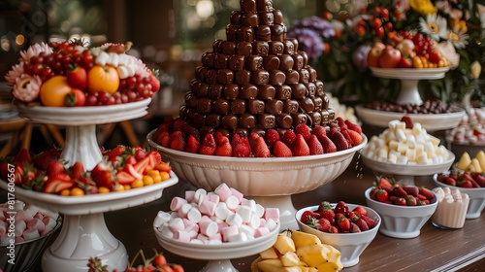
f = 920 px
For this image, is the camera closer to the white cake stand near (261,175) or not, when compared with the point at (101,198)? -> nope
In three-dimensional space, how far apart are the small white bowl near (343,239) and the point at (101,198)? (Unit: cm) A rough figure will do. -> 43 cm
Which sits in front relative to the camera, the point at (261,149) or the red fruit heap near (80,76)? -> the red fruit heap near (80,76)
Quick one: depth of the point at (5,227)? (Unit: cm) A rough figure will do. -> 150 cm
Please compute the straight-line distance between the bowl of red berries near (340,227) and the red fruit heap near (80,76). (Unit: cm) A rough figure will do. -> 52 cm
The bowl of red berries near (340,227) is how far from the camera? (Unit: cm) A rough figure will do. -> 159 cm
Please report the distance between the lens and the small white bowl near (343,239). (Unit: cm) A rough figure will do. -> 156 cm
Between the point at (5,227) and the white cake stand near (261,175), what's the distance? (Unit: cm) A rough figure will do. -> 45 cm
